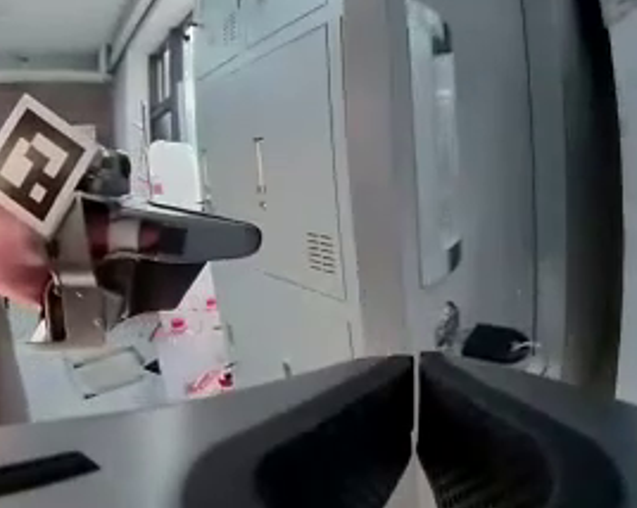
**Question:** am i right that pixel (136, 350) is further from camera than pixel (595, 278)
**Answer:** yes

**Question:** Can you measure pixel (286, 164) to pixel (115, 32)? Give it in centimetres. No need to be exact.
**Answer:** about 452 cm

**Question:** Tell me how far into the scene pixel (93, 281) sits, measured from the camera. Give it in centimetres. No need to be exact.
**Answer:** about 25 cm

**Question:** Which is the far one, pixel (345, 302) or pixel (115, 32)?
**Answer:** pixel (115, 32)

**Question:** Work out whether pixel (286, 164) or pixel (146, 340) is the more distant one.
**Answer:** pixel (146, 340)

**Question:** I'd like to know the distance between pixel (136, 350) and pixel (345, 302). Give it in centimetres. No need to be exact.
**Answer:** about 257 cm

**Question:** Now find how far pixel (146, 340) is from pixel (595, 278). Give it in centimetres. No need to be exact.
**Answer:** about 296 cm

